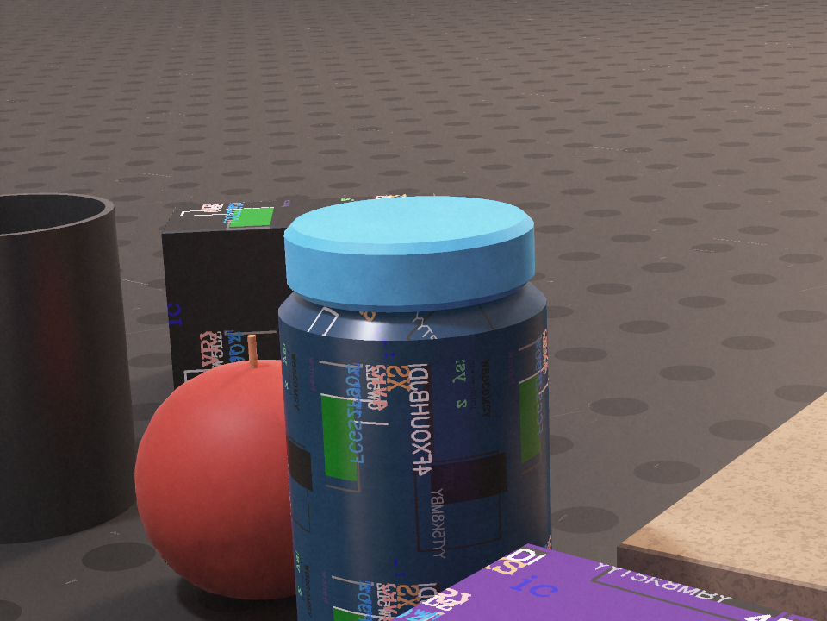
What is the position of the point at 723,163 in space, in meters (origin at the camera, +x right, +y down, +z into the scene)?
(0.231, -0.110, 1.232)

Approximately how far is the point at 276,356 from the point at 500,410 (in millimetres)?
363

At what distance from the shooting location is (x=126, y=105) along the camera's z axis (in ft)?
5.614

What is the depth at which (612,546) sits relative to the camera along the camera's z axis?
1.781 ft

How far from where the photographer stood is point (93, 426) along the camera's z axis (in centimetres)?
57.2

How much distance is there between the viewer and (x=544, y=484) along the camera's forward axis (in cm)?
37.6

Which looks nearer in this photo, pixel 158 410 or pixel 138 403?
pixel 158 410

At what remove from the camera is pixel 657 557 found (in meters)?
0.403

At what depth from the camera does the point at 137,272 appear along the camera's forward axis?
0.962 meters

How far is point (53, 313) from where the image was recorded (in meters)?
0.554

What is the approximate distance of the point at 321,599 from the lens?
0.374 m

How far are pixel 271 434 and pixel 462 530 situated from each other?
132mm

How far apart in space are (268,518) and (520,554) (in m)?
0.152

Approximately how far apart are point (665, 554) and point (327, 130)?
43.63 inches

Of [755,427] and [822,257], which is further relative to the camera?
[822,257]

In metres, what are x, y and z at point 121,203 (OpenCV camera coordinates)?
(-0.208, -0.076, 1.174)

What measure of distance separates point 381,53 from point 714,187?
1033 millimetres

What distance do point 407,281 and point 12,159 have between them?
3.619 feet

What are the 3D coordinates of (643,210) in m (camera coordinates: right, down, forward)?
(0.150, -0.065, 1.076)

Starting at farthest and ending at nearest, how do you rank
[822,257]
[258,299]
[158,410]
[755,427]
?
[822,257] > [258,299] > [755,427] > [158,410]

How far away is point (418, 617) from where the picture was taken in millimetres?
314

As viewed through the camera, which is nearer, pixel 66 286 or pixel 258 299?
pixel 66 286

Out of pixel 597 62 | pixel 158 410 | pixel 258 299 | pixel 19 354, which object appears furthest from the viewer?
pixel 597 62
